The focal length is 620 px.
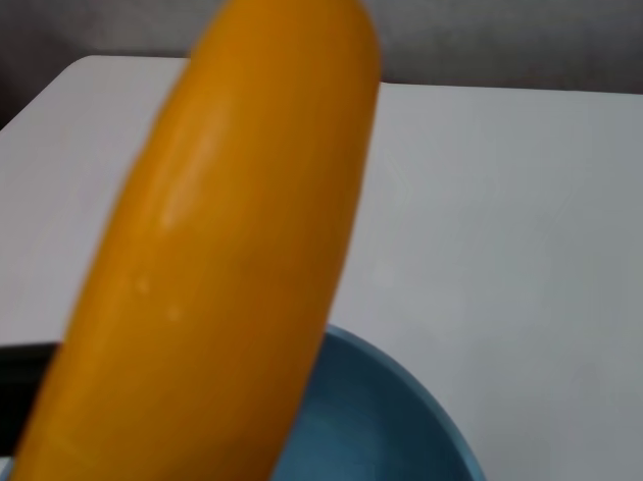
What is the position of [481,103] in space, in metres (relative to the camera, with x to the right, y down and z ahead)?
(0.121, -0.104, 0.469)

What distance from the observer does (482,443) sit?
0.31 meters

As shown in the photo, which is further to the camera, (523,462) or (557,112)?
(557,112)

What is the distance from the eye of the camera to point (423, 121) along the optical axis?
476 millimetres

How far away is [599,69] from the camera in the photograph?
18.70 inches

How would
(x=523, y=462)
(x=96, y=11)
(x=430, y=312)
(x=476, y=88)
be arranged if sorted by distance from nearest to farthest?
(x=523, y=462), (x=430, y=312), (x=476, y=88), (x=96, y=11)

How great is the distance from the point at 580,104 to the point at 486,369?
21.7 centimetres

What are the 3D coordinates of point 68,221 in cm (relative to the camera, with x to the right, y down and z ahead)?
(-19.3, -1.4, 48.0)

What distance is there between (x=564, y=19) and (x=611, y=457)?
314 mm

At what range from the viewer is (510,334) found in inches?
13.49

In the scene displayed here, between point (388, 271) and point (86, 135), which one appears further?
point (86, 135)

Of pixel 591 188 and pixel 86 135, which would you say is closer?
pixel 591 188

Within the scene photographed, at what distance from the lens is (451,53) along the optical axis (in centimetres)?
51.3

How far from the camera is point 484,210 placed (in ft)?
1.32

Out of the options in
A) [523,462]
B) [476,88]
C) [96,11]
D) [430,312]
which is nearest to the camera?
[523,462]

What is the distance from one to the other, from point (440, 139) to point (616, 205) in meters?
0.13

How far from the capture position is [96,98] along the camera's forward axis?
593 millimetres

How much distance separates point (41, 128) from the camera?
1.930ft

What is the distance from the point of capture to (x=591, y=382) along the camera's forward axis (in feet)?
1.03

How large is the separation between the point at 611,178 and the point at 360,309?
0.18 metres

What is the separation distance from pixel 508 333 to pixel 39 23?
589mm

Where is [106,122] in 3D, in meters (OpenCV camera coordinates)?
(-0.191, -0.105, 0.557)

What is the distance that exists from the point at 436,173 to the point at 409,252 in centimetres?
7.1
